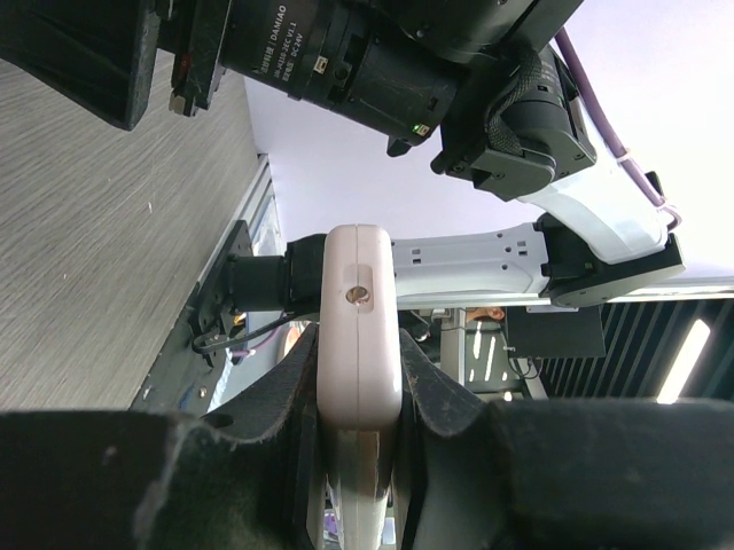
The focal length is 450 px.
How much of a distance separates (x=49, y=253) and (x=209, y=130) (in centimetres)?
28.2

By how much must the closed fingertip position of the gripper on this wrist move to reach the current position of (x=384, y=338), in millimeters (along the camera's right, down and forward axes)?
(7, -6, -59)

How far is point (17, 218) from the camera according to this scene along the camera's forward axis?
211mm

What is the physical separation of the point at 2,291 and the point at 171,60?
267 mm

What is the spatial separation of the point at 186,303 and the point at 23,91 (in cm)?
21.4

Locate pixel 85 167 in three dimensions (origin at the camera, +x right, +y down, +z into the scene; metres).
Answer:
(-0.166, -0.065, 0.262)

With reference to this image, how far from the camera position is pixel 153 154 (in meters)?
0.346

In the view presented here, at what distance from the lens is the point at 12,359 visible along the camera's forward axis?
0.204 m

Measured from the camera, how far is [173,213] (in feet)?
1.253

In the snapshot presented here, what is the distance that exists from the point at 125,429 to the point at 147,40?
180 millimetres

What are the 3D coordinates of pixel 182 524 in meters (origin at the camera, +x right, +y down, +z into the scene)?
(-0.017, 0.023, 0.041)

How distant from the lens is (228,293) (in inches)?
18.79

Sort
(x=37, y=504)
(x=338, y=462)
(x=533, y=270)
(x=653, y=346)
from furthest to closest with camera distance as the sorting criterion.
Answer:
(x=653, y=346) > (x=533, y=270) > (x=338, y=462) > (x=37, y=504)

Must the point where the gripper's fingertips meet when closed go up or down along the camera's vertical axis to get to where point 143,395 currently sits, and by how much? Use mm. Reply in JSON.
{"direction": "down", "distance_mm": 67}

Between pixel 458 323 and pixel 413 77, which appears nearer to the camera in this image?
pixel 413 77

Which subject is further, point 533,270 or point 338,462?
point 533,270

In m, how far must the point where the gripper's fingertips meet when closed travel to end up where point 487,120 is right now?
0.128

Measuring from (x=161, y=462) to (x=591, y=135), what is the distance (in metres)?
0.283

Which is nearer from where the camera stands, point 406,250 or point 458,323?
point 406,250

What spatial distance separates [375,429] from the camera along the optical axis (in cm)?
8.3

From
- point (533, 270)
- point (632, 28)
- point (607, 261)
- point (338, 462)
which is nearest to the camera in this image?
point (338, 462)

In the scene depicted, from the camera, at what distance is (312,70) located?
0.650 ft

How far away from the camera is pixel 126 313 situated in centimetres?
30.3

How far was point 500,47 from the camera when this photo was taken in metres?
0.191

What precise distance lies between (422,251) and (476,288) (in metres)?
0.066

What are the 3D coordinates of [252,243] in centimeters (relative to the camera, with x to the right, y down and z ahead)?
(-15.9, -4.7, 62.3)

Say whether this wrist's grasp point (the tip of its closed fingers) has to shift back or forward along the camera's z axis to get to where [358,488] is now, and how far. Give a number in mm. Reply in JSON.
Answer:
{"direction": "back", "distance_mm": 49}
